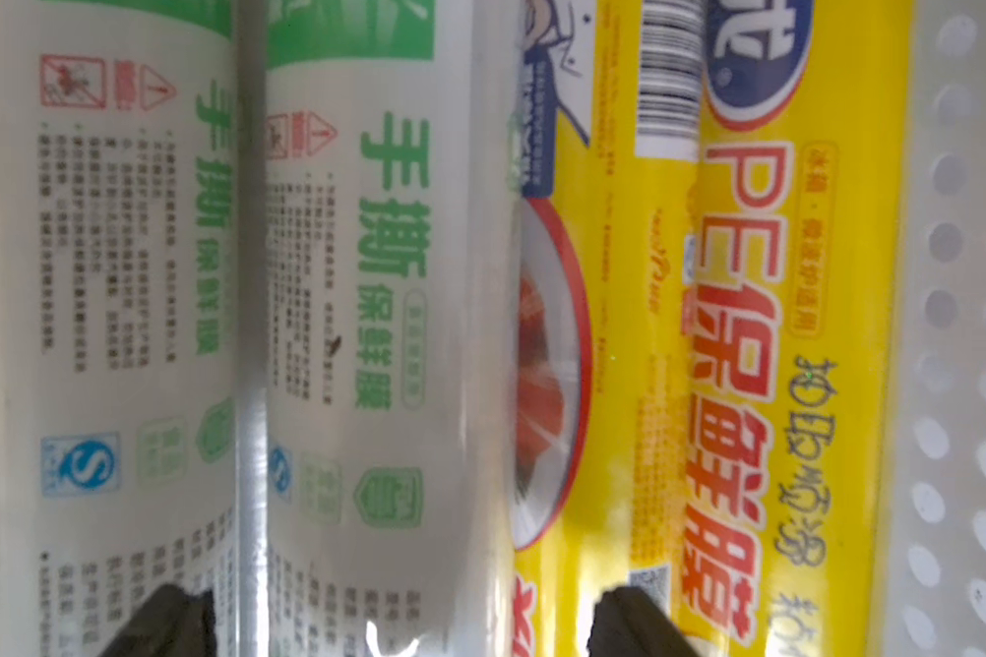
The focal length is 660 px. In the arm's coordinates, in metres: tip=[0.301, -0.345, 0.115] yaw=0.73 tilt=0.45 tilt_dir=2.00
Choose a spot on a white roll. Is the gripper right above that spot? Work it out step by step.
White roll: at (371, 169)
Going straight down, the gripper lands at: (388, 558)
Error right in the image ≈ -0.003 m
Error up in the image ≈ 0.061 m
Image right, in the arm's axes = (cos(yaw), sin(yaw)) = (cos(0.73), sin(0.73)) = (0.745, 0.667)
Image up, in the arm's axes = (-sin(yaw), cos(yaw)) = (-0.667, 0.745)
Move = error right * image right + error up * image up = -0.003 * (0.745, 0.667) + 0.061 * (-0.667, 0.745) = (-0.043, 0.043) m
Target = tip + move = (0.301, -0.345) + (-0.043, 0.043) = (0.258, -0.302) m
Distance to move = sqrt((-0.043)^2 + 0.043^2) = 0.061 m
Lined up (within 0.02 m)? 0.061 >= 0.02, so no
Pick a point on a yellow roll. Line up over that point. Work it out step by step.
Yellow roll: at (811, 272)
Going straight down, the gripper lands at: (388, 558)
Error right in the image ≈ 0.085 m
Error up in the image ≈ 0.044 m
Image right, in the arm's axes = (cos(yaw), sin(yaw)) = (cos(0.73), sin(0.73)) = (0.745, 0.667)
Image up, in the arm's axes = (-sin(yaw), cos(yaw)) = (-0.667, 0.745)
Move = error right * image right + error up * image up = 0.085 * (0.745, 0.667) + 0.044 * (-0.667, 0.745) = (0.034, 0.089) m
Target = tip + move = (0.301, -0.345) + (0.034, 0.089) = (0.335, -0.256) m
Distance to move = sqrt(0.034^2 + 0.089^2) = 0.095 m
Lined up already (within 0.02 m)? 0.095 >= 0.02, so no
